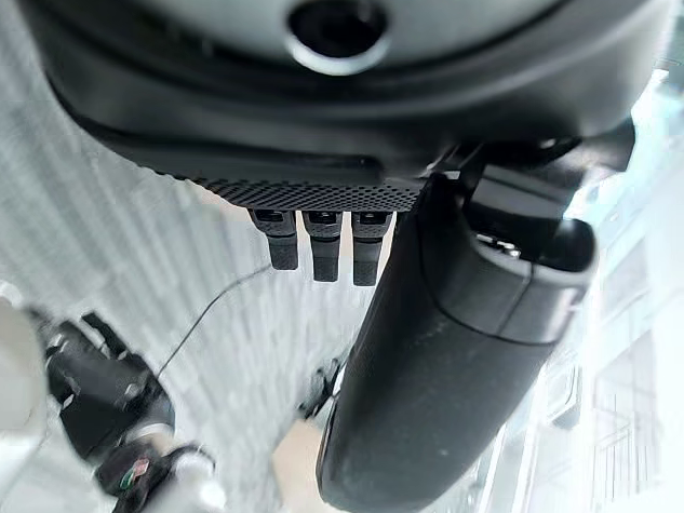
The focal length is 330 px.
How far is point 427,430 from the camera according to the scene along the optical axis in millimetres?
80

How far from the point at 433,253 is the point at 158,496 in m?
0.348

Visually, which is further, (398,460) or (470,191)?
(398,460)

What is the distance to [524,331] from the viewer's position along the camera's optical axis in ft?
0.198

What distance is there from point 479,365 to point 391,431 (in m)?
0.032

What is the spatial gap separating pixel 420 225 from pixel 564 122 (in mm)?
28

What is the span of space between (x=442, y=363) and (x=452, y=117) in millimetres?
48

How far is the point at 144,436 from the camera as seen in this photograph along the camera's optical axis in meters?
0.320

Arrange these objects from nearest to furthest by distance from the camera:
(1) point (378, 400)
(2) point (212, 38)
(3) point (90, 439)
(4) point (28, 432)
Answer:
(2) point (212, 38), (1) point (378, 400), (4) point (28, 432), (3) point (90, 439)

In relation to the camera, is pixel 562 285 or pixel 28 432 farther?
pixel 28 432

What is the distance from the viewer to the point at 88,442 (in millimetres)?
314

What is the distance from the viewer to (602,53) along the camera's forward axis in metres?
0.039

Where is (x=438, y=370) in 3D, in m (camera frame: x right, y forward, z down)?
(0.021, 0.070, 0.025)

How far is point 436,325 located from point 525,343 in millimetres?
17

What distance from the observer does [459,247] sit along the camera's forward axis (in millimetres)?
57

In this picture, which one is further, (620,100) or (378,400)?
(378,400)

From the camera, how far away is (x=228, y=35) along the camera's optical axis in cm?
4.4

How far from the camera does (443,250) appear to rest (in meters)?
0.060

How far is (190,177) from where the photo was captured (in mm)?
70

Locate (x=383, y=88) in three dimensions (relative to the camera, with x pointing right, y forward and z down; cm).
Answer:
(0.6, 4.6, -2.3)

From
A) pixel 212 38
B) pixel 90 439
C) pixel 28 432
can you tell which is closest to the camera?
pixel 212 38

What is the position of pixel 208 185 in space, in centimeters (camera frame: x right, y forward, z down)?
(-3.2, 8.1, -1.7)

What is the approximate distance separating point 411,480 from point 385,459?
0.034ft
